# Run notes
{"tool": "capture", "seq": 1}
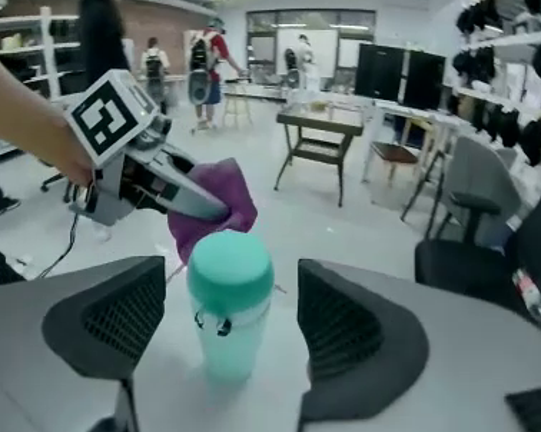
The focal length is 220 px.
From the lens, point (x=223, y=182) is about 0.23 metres away.
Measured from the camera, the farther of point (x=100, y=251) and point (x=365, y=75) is point (x=365, y=75).
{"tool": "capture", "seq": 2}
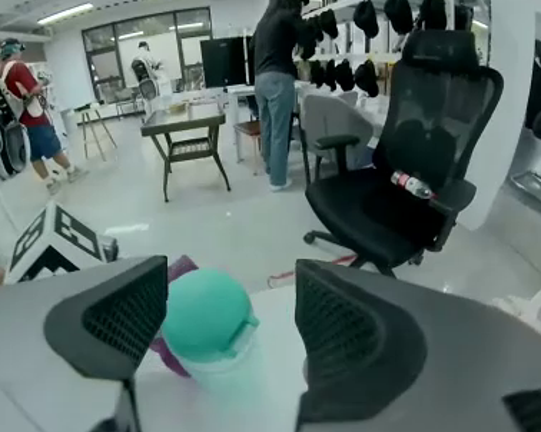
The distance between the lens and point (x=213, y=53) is 1.53 metres.
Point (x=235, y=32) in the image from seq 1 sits 4.53 metres from the camera.
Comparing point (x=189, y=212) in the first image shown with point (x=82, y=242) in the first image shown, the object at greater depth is point (x=82, y=242) in the first image shown.
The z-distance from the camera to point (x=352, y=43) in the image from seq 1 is 4.16 metres.
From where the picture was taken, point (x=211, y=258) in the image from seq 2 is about 1.28 metres away.
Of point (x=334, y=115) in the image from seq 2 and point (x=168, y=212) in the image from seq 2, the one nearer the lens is point (x=334, y=115) in the image from seq 2.
